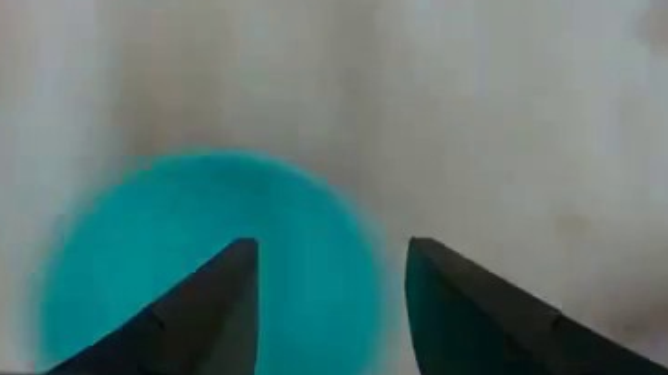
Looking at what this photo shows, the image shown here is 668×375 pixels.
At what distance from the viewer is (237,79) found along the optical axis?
0.988 ft

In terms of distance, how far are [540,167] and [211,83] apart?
192 millimetres

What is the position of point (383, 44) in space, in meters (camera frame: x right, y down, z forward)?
(0.025, -0.075, 0.313)

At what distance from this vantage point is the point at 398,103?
1.058 ft

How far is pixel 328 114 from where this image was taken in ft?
1.036

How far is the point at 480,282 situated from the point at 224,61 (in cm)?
23.6

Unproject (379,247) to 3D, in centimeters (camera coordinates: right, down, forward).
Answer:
(2.5, 3.4, 34.1)

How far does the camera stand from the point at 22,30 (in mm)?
273

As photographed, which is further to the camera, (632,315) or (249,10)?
(632,315)

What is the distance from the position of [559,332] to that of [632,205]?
0.333 meters

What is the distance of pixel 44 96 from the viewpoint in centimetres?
28.3

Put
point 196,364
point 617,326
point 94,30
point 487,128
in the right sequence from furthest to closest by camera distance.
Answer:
1. point 617,326
2. point 487,128
3. point 94,30
4. point 196,364

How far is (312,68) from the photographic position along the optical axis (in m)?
0.308

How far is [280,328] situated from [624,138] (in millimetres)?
225

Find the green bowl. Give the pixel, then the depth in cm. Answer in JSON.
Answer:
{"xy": [310, 302], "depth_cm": 30.5}

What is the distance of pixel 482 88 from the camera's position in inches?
13.02

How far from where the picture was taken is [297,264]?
30.5cm

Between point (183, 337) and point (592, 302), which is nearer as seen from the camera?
point (183, 337)
